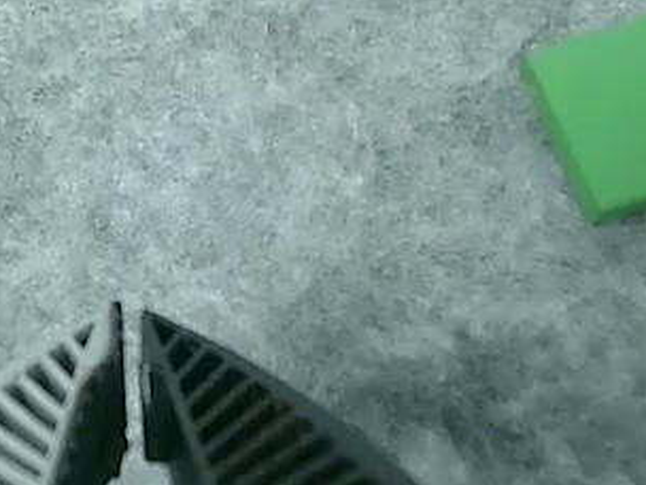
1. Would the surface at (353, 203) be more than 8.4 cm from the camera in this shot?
Yes.
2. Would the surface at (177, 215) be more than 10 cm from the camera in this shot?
Yes.
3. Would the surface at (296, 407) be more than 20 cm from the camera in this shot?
No.
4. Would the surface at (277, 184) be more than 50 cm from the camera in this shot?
No.
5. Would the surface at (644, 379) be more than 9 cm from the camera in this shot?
Yes.
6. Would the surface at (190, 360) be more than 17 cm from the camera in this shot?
No.
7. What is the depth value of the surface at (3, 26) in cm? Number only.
22.6
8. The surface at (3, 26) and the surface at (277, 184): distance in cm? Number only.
8.3
